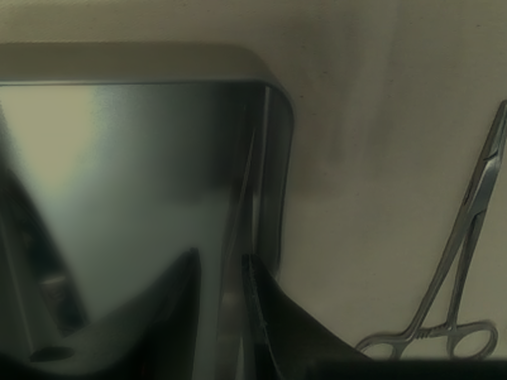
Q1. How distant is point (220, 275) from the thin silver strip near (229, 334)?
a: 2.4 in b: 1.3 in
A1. b

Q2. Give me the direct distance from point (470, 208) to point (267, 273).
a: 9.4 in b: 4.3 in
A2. b

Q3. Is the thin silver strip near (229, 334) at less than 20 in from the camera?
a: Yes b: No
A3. a

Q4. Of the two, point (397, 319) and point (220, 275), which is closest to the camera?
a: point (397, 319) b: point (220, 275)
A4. b

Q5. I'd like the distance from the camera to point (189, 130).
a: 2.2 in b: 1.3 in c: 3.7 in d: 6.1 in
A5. d

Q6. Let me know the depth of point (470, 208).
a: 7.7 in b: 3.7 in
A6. a

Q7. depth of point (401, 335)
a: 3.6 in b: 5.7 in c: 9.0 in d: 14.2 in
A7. c

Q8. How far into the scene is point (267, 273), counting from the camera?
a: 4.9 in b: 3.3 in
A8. a

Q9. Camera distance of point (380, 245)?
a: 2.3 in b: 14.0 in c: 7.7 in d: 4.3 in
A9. c

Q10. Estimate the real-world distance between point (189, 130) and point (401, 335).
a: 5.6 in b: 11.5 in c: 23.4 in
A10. a

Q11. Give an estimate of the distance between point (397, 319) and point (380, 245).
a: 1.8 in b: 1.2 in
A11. a

